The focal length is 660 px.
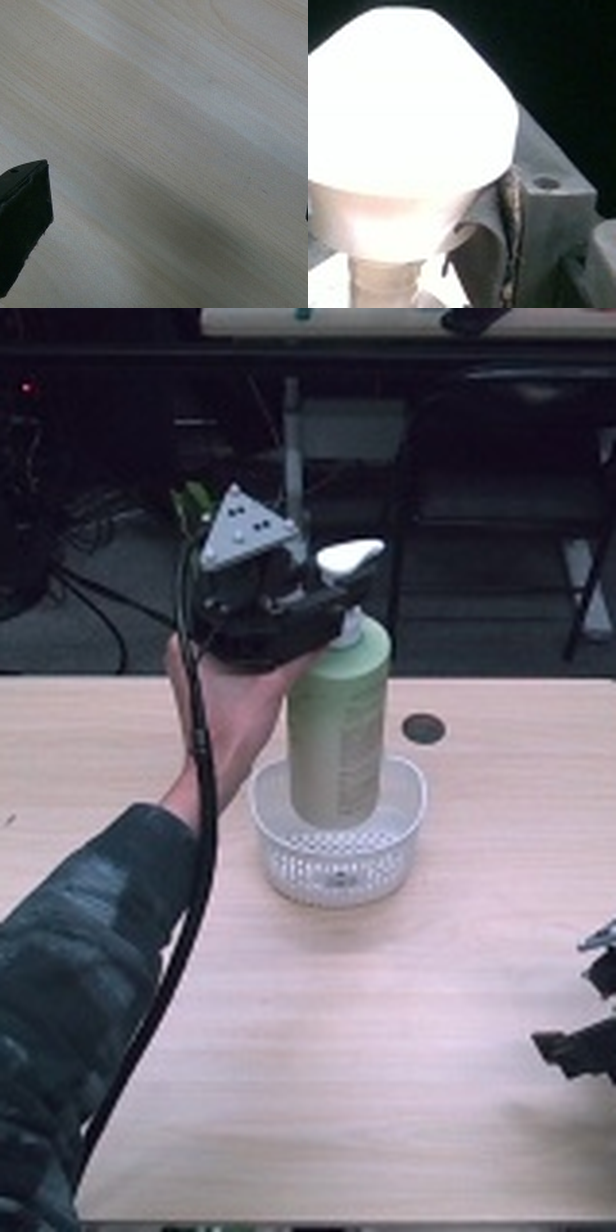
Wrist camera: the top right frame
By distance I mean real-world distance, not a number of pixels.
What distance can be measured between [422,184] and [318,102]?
18mm

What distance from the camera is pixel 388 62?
3.52 inches

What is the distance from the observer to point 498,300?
3.59 inches

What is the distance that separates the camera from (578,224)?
87 mm

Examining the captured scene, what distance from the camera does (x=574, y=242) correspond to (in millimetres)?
88

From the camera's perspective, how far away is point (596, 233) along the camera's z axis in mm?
79

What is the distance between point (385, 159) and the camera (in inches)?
3.30

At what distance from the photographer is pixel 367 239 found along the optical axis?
0.09 metres

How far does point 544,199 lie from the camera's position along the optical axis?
8.5cm

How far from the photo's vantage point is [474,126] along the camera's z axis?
0.09m

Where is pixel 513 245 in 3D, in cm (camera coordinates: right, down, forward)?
(0.6, 1.1, 8.7)

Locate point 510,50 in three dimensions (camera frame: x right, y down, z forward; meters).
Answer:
(0.092, -0.210, 1.373)

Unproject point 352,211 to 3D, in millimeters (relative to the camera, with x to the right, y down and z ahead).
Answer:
(-14, 8, 86)
